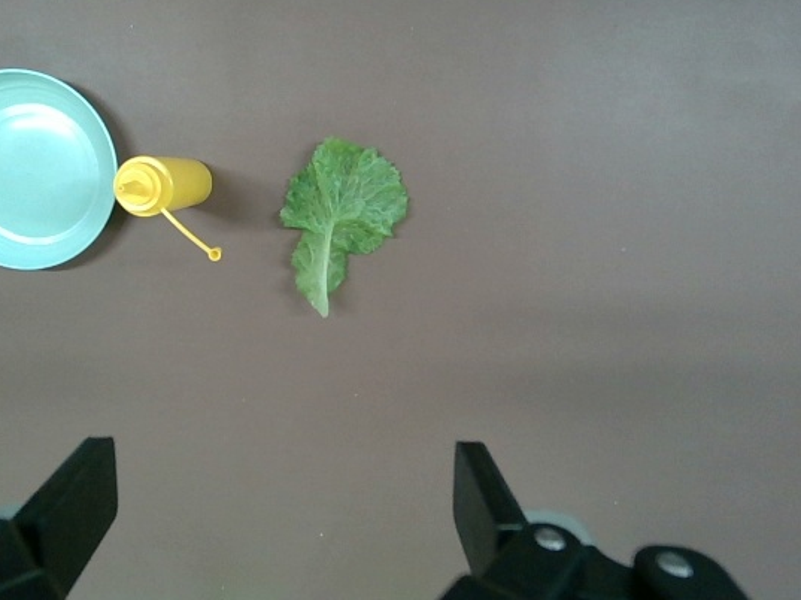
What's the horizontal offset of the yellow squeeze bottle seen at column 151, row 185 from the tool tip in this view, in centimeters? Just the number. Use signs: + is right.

-12.2

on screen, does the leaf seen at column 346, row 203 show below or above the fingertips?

above

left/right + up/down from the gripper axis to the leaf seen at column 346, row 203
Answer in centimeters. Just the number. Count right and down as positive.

3.3, -5.2

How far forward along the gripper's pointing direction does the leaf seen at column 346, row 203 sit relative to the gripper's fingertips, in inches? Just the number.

16.5

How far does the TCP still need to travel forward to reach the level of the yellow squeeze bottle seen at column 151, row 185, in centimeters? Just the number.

28.9

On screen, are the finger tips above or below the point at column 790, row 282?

below

